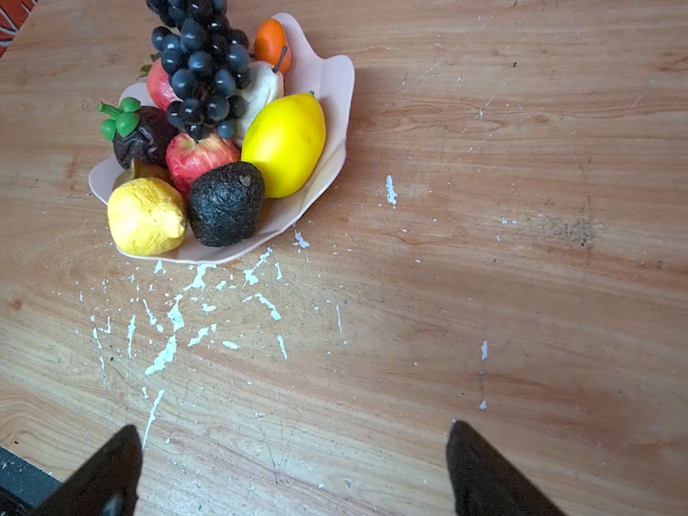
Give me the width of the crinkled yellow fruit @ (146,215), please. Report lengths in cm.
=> roughly 5.6 cm
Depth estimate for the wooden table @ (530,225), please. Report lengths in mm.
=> roughly 260 mm
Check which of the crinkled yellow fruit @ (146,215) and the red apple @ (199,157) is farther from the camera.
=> the red apple
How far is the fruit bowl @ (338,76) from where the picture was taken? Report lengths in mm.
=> roughly 290 mm
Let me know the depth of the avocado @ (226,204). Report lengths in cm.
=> roughly 24.4 cm
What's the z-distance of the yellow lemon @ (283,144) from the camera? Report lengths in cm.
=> roughly 26.6 cm
